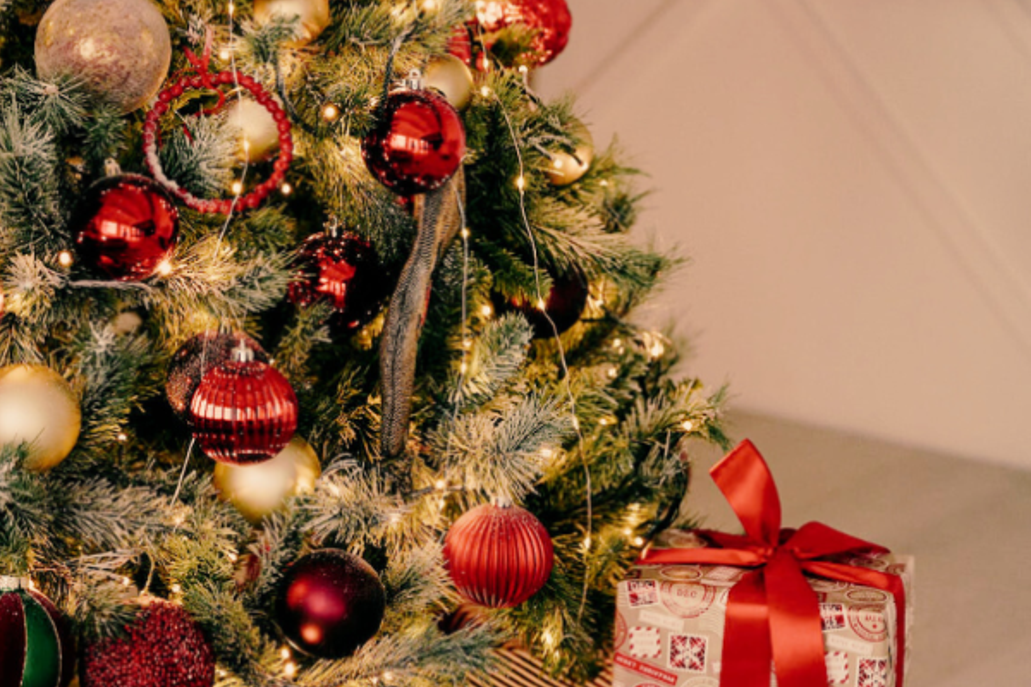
Let me know the depth of the red glitter ornament ball at (150,674). I need it in metres.
=> About 1.69m from the camera.
Where along the depth axis is the red ribbon at (777,614), counting from the camera? I need it in metres.
=> Close to 1.89m.
The cream colored ornament ball at (105,43) is how far from the camera? I need it in metres.
=> Roughly 1.70m.
Is the red and green striped ornament at (2,655) more distant from the camera than 2.6m?
=> no
